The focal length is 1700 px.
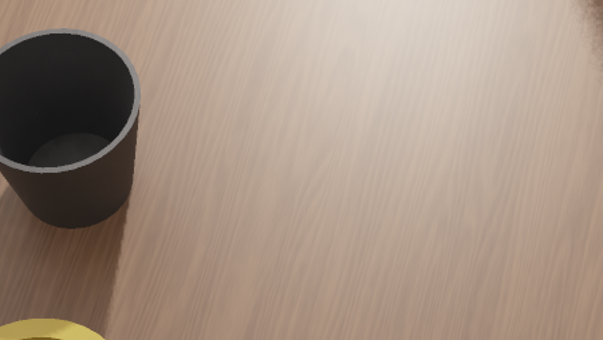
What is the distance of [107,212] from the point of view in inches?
34.80

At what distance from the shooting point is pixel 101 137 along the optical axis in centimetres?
91.3

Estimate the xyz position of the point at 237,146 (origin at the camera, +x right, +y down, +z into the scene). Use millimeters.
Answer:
(-34, -13, 912)

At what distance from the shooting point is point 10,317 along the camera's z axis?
86.2cm

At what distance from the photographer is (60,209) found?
862mm

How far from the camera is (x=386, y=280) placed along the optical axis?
866mm

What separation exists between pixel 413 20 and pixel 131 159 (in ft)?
0.617

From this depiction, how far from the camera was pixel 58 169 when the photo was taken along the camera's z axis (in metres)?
0.818

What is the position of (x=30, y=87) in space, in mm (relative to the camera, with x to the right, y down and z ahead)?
(-140, -42, 881)

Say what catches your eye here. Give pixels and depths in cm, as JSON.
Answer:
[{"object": "cup", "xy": [59, 123], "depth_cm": 90.8}]

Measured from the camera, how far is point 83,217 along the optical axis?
0.876 metres

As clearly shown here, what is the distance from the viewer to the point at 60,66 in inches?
34.55
